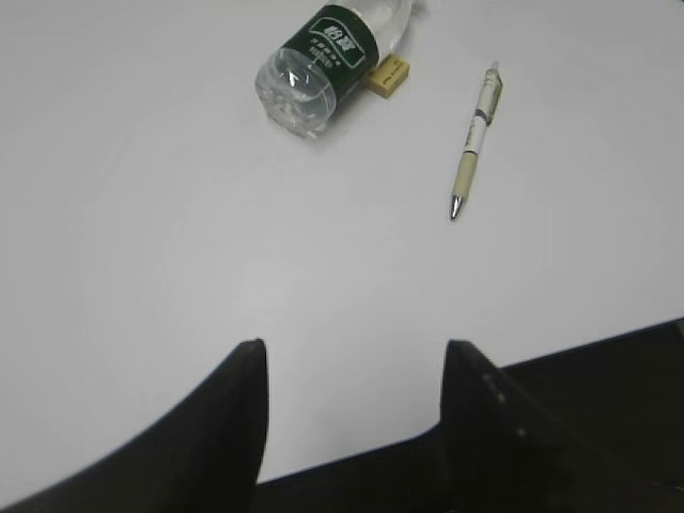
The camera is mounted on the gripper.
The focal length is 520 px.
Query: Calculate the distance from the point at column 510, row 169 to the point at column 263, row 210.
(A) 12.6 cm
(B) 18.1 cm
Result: (B)
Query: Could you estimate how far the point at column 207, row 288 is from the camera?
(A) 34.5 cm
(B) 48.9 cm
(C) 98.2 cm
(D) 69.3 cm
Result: (A)
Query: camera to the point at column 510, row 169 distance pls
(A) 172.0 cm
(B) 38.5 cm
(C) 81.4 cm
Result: (B)
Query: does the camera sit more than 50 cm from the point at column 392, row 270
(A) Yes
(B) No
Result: (B)
